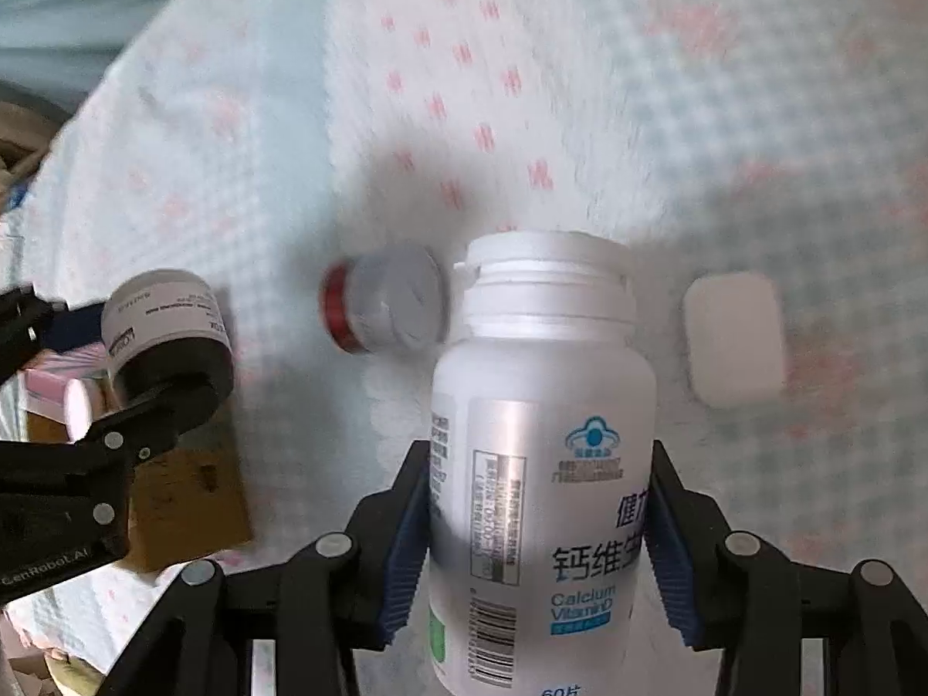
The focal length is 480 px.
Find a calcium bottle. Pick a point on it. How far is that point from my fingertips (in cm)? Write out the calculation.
Where the fingertips would meet: at (536, 460), depth ≈ 12.9 cm
Calcium bottle: at (542, 403), depth ≈ 8.1 cm
Ahead = object depth - fingertip depth = 8.1 - 12.9 = -4.8 cm
Right of the fingertips ≈ 0.1 cm
Down from the fingertips ≈ -2.4 cm
Straight-line distance = sqrt(ahead^2 + right^2 + down^2) = sqrt((-4.8)^2 + 0.1^2 + (-2.4)^2) = 5.4 cm
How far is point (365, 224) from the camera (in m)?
0.26
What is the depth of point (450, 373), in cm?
8.8
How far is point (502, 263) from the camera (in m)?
0.09
